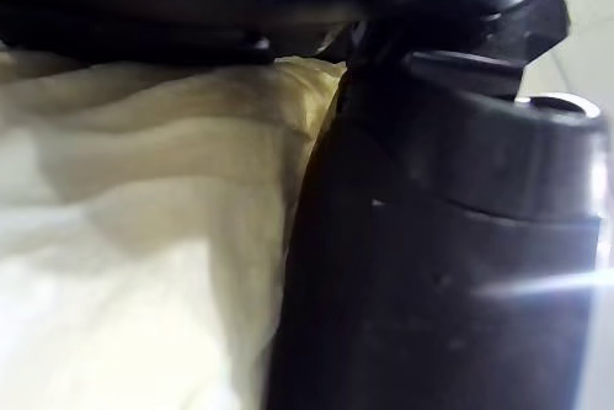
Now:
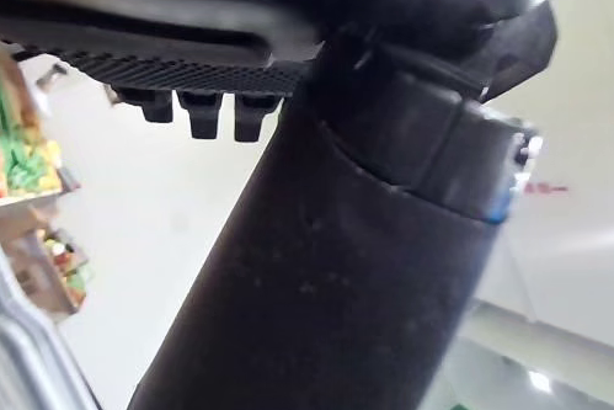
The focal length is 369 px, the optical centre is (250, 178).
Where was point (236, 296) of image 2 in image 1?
moved
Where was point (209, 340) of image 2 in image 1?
moved
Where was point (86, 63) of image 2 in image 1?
on the gripper
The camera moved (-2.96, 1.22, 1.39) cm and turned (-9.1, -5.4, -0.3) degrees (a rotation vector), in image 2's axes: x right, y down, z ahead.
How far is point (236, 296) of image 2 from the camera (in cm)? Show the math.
Match in image 1: it moved, so can't triangulate
Estimated depth ≈ 5.2 cm
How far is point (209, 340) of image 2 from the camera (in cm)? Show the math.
Match in image 1: it moved, so can't triangulate
Estimated depth ≈ 5.2 cm
